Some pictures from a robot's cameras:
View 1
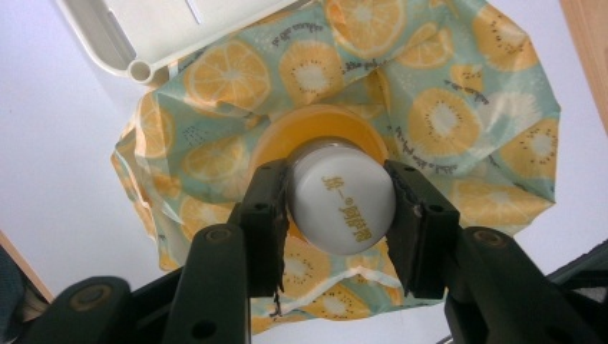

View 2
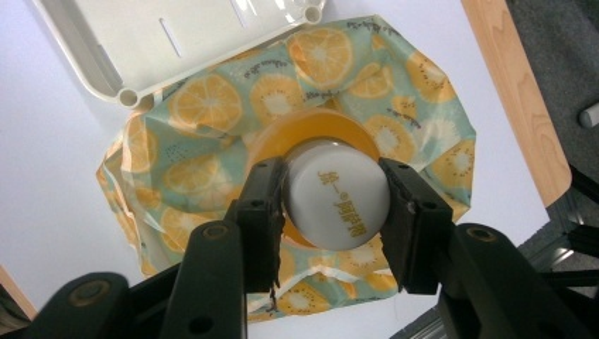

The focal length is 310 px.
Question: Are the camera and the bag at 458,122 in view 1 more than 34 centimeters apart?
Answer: Nope.

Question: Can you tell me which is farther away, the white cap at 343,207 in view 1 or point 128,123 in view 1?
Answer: Point 128,123 in view 1.

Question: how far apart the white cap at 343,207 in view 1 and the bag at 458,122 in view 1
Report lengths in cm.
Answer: 14.9 centimeters.

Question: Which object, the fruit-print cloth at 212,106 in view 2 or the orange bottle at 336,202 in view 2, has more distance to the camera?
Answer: The fruit-print cloth.

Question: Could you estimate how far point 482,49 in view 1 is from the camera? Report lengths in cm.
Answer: 20.1 centimeters.

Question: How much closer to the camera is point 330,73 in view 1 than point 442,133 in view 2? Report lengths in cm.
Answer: 3.4 centimeters.

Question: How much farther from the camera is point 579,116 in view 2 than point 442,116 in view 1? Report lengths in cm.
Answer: 89.3 centimeters.

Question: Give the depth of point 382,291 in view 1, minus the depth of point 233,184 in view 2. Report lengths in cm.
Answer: -6.7 centimeters.

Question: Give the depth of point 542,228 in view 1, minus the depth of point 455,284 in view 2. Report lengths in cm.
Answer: 23.9 centimeters.

